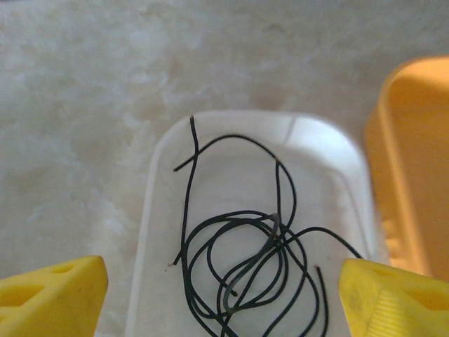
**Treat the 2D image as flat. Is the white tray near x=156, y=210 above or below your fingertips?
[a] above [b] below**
a

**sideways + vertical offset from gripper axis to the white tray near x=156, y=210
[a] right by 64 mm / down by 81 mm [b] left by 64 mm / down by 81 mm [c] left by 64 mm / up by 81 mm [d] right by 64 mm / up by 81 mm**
b

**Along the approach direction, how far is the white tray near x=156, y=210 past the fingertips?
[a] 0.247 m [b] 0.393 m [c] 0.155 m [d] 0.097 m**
c

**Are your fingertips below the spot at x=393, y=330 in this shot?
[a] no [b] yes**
a

